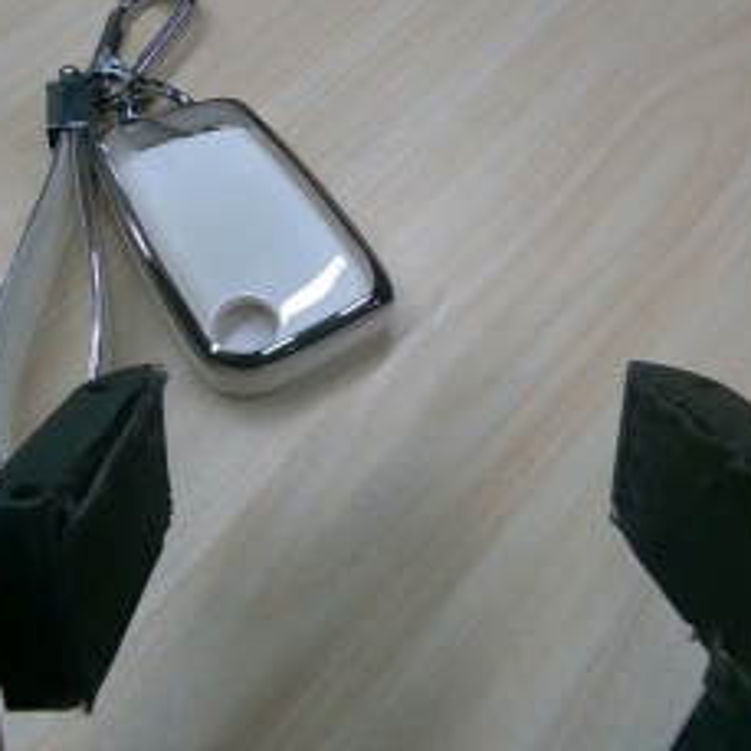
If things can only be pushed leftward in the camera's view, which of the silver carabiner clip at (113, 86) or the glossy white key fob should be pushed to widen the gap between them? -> the silver carabiner clip
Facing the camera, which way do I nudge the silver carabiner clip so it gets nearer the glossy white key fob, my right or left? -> left
